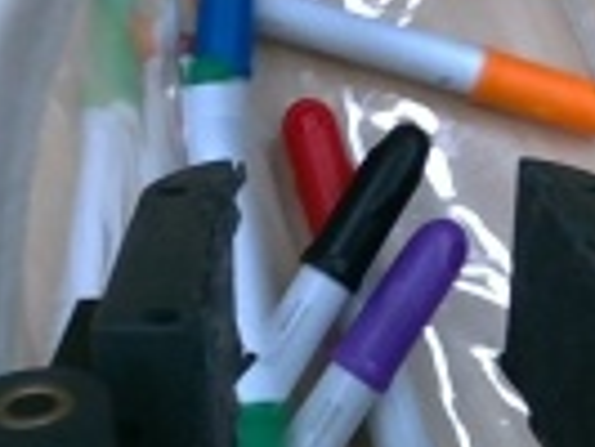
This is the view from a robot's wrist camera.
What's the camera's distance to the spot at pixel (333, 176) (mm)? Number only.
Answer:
276
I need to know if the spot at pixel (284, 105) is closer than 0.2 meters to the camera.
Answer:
No.
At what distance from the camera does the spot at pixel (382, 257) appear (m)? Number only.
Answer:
0.282
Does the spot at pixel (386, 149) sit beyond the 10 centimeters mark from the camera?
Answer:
Yes.
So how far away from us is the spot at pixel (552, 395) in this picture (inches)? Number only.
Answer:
3.6
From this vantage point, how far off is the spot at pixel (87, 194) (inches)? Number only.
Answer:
10.2
